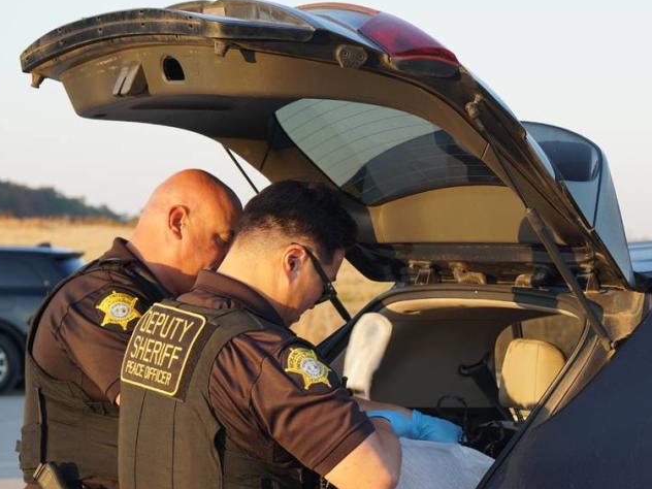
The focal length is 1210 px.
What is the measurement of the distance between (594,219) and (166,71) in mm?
908

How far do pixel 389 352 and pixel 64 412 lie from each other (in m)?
1.08

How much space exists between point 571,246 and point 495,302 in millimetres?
532

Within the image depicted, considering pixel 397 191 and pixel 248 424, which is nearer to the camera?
pixel 248 424

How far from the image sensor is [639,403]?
7.72ft

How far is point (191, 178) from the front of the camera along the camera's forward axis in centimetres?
321

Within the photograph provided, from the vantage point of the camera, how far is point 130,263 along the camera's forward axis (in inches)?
124

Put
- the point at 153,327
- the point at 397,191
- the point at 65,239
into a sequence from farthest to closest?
the point at 65,239, the point at 397,191, the point at 153,327

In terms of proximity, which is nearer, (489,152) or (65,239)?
(489,152)

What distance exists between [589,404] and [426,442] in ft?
1.73

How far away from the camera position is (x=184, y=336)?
2.45m

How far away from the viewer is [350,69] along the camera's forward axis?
2224 mm

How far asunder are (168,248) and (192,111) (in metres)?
0.41

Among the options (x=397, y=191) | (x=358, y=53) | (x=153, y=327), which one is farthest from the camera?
(x=397, y=191)

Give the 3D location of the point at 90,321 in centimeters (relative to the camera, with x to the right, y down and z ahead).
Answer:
(-57, 19, 295)

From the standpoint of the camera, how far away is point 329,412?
7.59 ft

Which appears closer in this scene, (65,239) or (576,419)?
(576,419)

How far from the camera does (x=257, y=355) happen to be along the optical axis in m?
2.37

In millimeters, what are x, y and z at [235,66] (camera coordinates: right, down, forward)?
(-170, -336, 2296)

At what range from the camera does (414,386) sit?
388 centimetres

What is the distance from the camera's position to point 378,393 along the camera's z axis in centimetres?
376

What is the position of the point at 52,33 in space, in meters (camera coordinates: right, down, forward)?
(-0.58, -0.45, 2.59)

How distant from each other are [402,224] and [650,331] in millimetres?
1085
